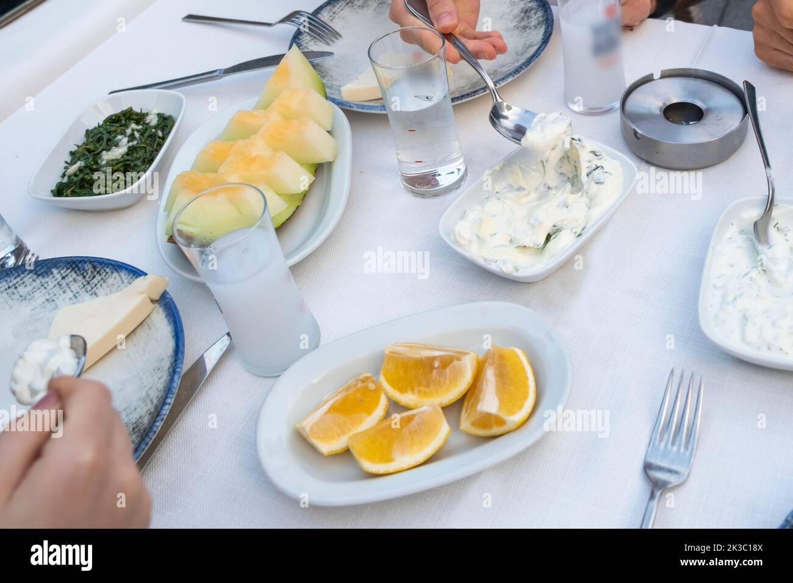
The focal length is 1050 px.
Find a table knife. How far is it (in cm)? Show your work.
Pixel: (227, 71)
Edge pixels: (110, 92), (330, 52)
Apparent size = sqrt((330 - 110)**2 + (92 - 52)**2) = 224 px
Real size ~ 21.6 cm
Depth = focal length * real size / apparent size = 1050 * 21.6 / 224 = 101.2 cm
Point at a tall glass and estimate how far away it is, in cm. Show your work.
Pixel: (247, 276)
Edge pixels: (206, 190), (288, 364)
Apparent size = sqrt((288 - 206)**2 + (364 - 190)**2) = 192 px
Real size ~ 13.2 cm
Depth = focal length * real size / apparent size = 1050 * 13.2 / 192 = 72.2 cm
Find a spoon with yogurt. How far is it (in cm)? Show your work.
Pixel: (765, 219)
Edge pixels: (748, 81), (773, 279)
Apparent size = sqrt((773 - 748)**2 + (279 - 81)**2) = 200 px
Real size ~ 13.4 cm
Depth = focal length * real size / apparent size = 1050 * 13.4 / 200 = 70.3 cm
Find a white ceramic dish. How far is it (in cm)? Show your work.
Pixel: (368, 357)
Edge pixels: (261, 457), (563, 347)
Apparent size = sqrt((563 - 261)**2 + (457 - 347)**2) = 321 px
Real size ~ 20.7 cm
Depth = focal length * real size / apparent size = 1050 * 20.7 / 321 = 67.7 cm
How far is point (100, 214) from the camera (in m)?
0.919
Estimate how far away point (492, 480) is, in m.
0.664
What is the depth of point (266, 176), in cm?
82.0
